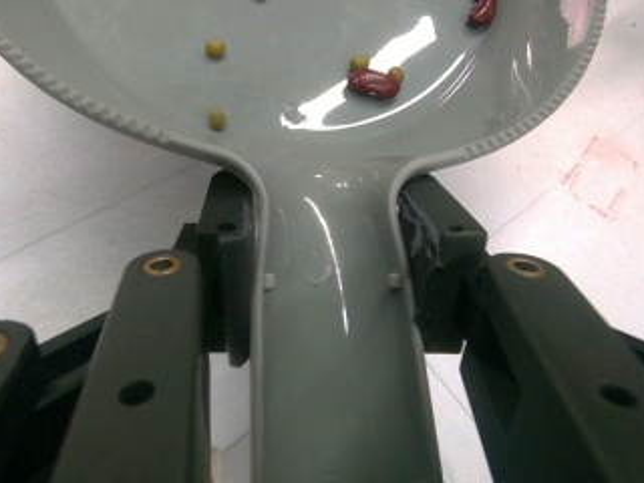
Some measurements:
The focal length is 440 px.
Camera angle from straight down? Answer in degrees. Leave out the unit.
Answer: 29
